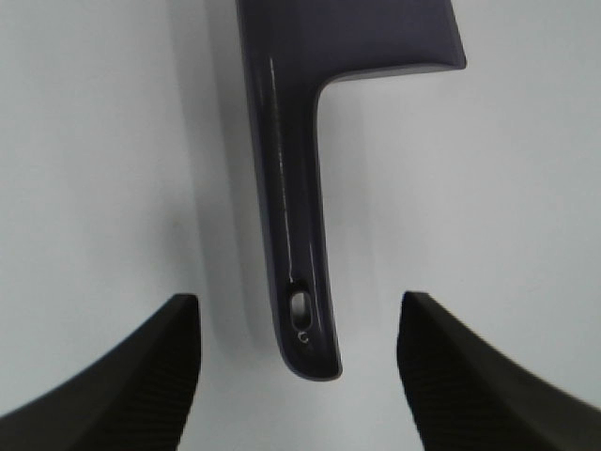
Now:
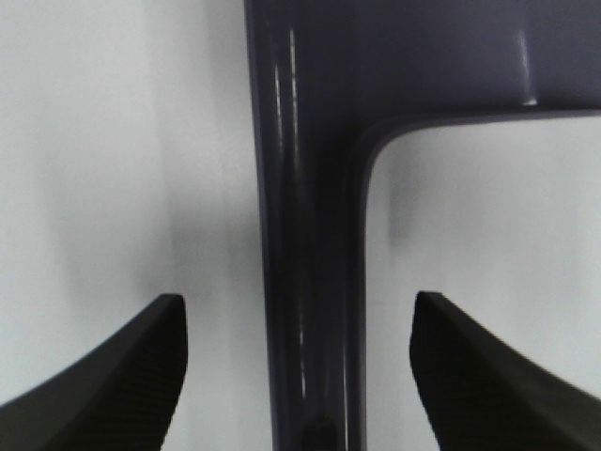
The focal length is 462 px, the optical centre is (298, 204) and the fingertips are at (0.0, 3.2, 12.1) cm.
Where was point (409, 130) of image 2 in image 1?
[334, 83]
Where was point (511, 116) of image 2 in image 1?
[391, 72]
